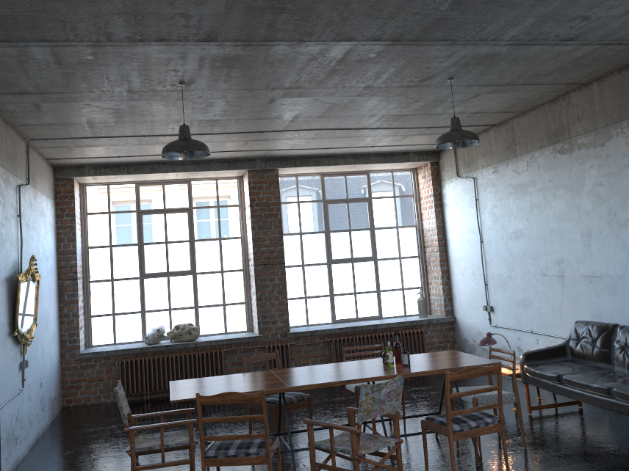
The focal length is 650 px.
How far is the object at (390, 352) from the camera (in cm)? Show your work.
Edges: (387, 342), (392, 367)
True span ≈ 25.9 cm
Span in pixels = √((392 − 387)² + (367 − 342)²) = 25 px
Depth = focal length × true span / span in pixels = 650 × 25.9 / 25 = 673.4 cm
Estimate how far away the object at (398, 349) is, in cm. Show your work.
Edges: (397, 333), (398, 365)
True span ≈ 32.1 cm
Span in pixels = √((398 − 397)² + (365 − 333)²) = 32 px
Depth = focal length × true span / span in pixels = 650 × 32.1 / 32 = 652.0 cm
